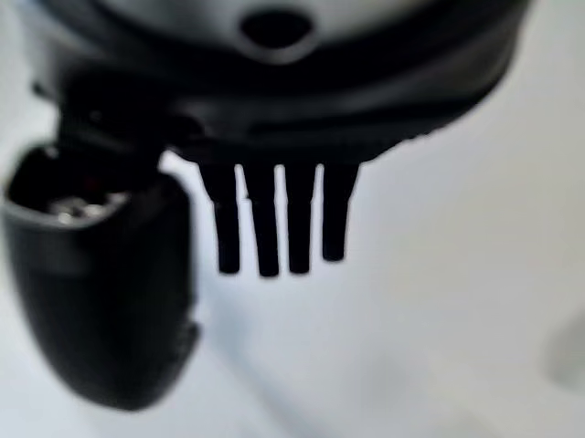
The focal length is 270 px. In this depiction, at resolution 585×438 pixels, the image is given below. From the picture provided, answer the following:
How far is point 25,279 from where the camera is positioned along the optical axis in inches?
4.66

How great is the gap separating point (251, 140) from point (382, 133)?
0.100ft

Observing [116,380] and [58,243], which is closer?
[58,243]

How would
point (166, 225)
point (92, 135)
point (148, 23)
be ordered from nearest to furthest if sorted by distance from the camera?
point (148, 23), point (92, 135), point (166, 225)

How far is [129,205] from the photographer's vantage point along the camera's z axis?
0.10 metres

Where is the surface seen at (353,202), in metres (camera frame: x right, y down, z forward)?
(0.062, -0.027, 0.279)

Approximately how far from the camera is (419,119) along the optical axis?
0.07 meters

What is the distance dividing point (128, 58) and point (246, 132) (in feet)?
0.09

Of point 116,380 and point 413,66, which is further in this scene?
point 116,380

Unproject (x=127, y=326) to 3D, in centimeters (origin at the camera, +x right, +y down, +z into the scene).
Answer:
(-7.9, 4.7, 13.3)

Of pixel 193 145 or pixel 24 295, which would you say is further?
pixel 24 295

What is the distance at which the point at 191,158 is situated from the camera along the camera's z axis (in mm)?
69

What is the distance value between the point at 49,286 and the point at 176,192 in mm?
78

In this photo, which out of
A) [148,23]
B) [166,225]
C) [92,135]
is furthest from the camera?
[166,225]

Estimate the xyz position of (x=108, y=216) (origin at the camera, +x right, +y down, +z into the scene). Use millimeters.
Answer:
(-73, -5, 111)

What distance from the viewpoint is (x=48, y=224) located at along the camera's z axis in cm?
10.9

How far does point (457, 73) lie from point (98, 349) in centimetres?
17.5

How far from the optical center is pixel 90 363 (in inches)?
5.31

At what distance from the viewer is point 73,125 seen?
6.9 centimetres

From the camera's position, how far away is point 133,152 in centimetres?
7.5

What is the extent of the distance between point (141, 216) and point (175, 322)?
1.79 inches

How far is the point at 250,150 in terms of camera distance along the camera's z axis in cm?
6.6

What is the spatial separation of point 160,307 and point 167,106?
0.269 feet
